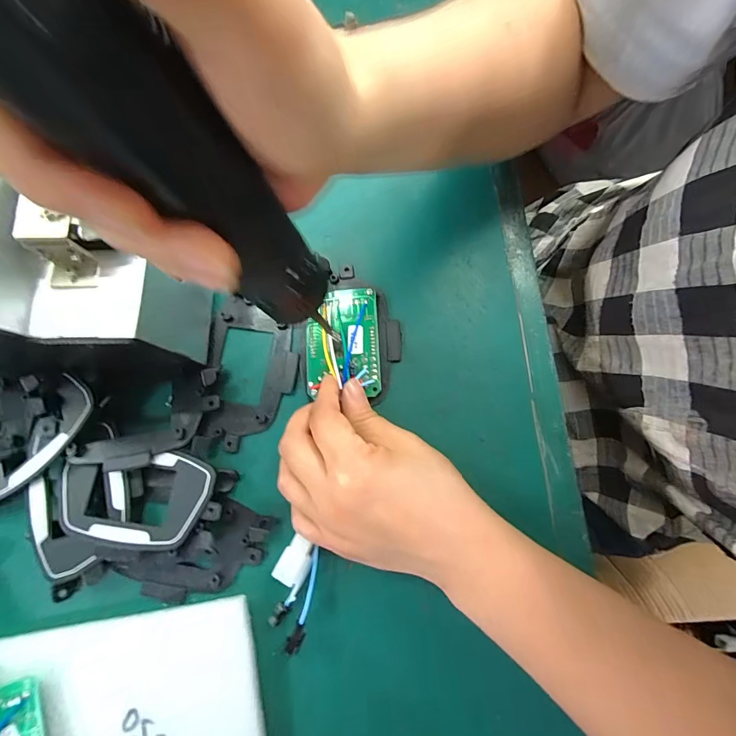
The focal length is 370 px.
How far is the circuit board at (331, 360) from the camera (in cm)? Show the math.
Edge pixels: (369, 287), (369, 398)
Actual size ≈ 7.6 cm
Size in pixels = 398 - 287 = 111 px
Depth = focal length * actual size / size in pixels = 370 * 7.6 / 111 = 25.3 cm
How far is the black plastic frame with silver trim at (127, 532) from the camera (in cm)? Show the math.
Edge pixels: (60, 493), (212, 493)
Actual size ≈ 9.8 cm
Size in pixels = 212 - 60 = 152 px
Depth = focal length * actual size / size in pixels = 370 * 9.8 / 152 = 23.9 cm
